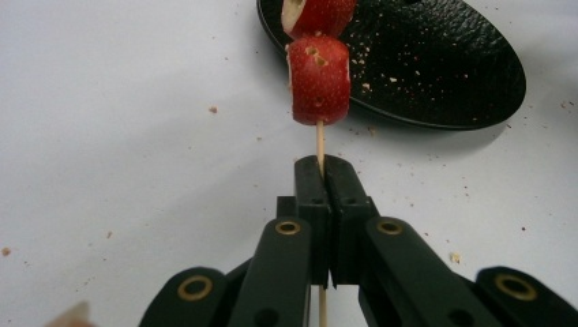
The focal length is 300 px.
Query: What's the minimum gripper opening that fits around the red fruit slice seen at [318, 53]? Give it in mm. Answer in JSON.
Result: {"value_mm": 19}
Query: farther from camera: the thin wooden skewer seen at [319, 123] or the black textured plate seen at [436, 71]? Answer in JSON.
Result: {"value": "black textured plate"}
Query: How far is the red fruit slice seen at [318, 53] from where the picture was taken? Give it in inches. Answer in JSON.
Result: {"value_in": 3.5}
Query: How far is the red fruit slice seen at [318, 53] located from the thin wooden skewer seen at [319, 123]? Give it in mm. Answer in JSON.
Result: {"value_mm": 22}
